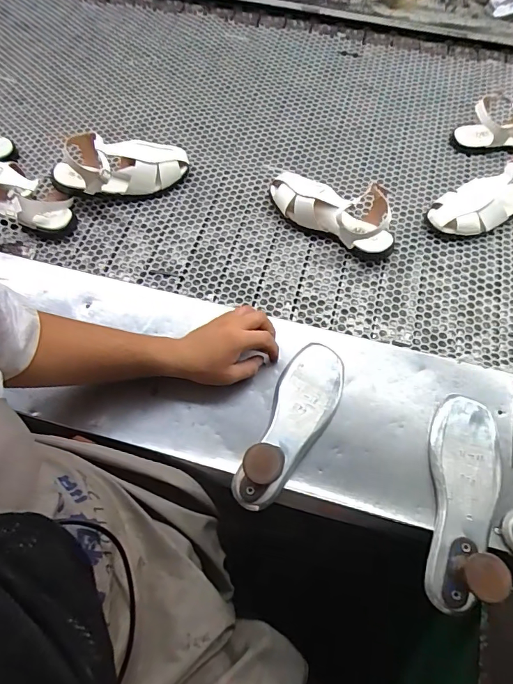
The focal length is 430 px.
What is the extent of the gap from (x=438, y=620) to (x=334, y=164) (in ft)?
2.995

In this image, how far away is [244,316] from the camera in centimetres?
62.1

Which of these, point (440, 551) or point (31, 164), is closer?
point (440, 551)

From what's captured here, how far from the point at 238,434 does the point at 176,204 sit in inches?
18.88

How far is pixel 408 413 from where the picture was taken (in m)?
0.609

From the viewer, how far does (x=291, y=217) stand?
0.785m

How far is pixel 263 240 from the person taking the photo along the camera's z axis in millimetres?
788

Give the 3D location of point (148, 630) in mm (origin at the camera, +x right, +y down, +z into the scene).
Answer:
(-128, 340, 508)

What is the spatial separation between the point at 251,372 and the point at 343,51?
0.912 m

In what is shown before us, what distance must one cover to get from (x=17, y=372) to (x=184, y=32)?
1.039m

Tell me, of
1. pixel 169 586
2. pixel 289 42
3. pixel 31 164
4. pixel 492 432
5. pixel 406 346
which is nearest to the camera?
pixel 169 586

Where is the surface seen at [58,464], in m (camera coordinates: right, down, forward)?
(-0.225, 0.140, 0.491)

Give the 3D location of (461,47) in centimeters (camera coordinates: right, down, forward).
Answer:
(50.7, -73.0, 106.8)

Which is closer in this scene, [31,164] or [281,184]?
[281,184]

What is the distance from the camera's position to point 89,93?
1050 millimetres

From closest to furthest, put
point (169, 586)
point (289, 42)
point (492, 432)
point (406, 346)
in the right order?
1. point (169, 586)
2. point (492, 432)
3. point (406, 346)
4. point (289, 42)

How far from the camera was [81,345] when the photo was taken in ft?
1.812

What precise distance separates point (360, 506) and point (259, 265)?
421mm

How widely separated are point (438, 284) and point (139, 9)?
1095 millimetres

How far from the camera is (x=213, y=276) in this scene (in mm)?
754

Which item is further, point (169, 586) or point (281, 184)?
point (281, 184)

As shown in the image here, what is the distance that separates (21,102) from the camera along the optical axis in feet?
3.318

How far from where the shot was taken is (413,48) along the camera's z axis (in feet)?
3.483
